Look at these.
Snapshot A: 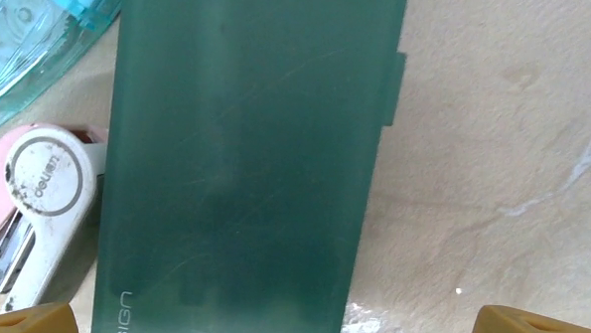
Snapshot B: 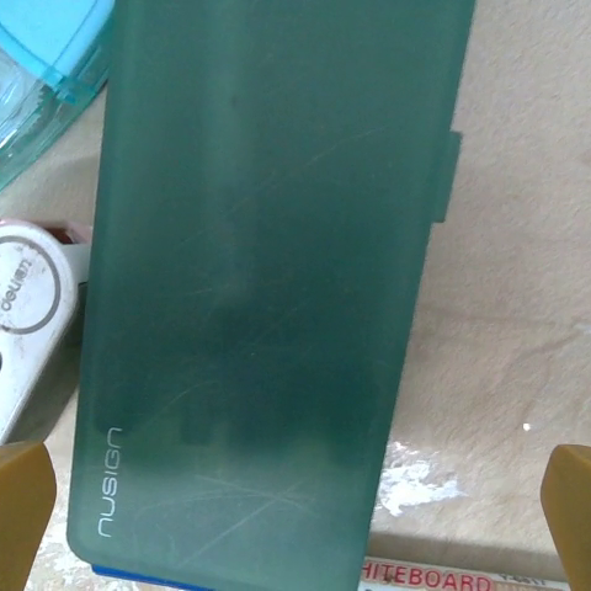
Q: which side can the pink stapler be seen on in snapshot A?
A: Left
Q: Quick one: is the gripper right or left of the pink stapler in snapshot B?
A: Right
